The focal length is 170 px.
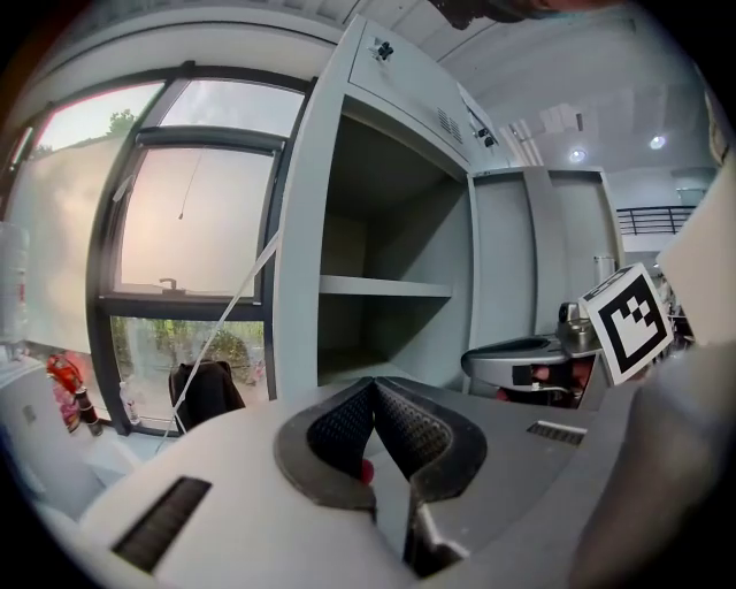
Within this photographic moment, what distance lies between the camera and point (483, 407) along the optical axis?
61 mm

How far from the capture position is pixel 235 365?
0.676 m

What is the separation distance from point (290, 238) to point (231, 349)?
0.864 m

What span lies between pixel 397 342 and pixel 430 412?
0.385m

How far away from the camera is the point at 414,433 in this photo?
0.068 meters

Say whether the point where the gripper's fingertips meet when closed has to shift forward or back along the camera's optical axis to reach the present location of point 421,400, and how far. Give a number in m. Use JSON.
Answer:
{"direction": "back", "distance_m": 0.036}

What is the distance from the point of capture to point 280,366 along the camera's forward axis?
4.44 inches

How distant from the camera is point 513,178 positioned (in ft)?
0.687

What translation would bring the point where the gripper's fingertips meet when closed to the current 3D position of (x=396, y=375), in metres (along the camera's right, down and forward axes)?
(0.055, 0.142, 0.282)

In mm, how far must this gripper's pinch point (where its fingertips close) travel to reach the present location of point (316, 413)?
54

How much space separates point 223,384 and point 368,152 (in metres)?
0.802

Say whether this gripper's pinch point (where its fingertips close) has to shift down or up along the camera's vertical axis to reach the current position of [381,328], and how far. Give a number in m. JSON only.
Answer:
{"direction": "down", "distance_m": 0.048}

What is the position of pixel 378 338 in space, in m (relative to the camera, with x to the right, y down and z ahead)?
(0.027, 0.135, 0.513)

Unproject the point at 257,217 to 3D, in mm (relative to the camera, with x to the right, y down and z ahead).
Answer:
(-504, -342, 661)

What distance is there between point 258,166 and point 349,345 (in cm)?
91.8

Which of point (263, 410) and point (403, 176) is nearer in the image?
point (263, 410)

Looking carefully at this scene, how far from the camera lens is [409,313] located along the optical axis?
406 millimetres

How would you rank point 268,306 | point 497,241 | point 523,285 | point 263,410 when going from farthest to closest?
point 268,306
point 497,241
point 523,285
point 263,410

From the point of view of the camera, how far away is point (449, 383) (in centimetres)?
29.9

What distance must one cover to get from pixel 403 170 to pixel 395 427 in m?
0.384

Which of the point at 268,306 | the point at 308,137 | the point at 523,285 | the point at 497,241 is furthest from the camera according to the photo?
the point at 268,306

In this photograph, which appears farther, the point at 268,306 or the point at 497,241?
the point at 268,306

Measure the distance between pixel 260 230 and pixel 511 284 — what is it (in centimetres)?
86.6

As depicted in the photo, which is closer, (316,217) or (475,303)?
(316,217)

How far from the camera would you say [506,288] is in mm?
231

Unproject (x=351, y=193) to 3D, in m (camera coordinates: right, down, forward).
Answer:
(-0.046, -0.251, 0.397)

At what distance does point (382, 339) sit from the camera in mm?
497
